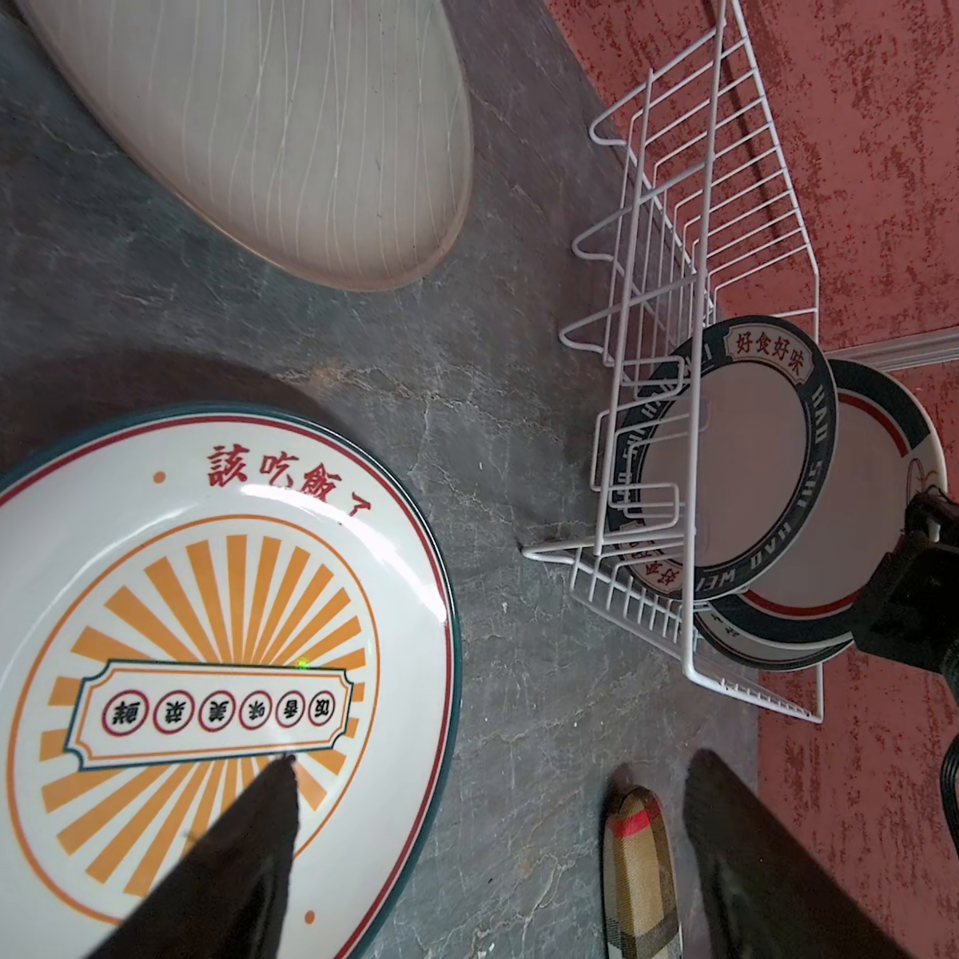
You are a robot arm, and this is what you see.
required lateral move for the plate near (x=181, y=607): Left.
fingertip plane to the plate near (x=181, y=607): 0.078m.
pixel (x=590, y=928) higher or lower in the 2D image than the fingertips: Lower.
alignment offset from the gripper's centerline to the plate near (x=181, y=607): 0.103m to the left / 0.029m down.
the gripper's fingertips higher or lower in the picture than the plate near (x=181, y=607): Lower.
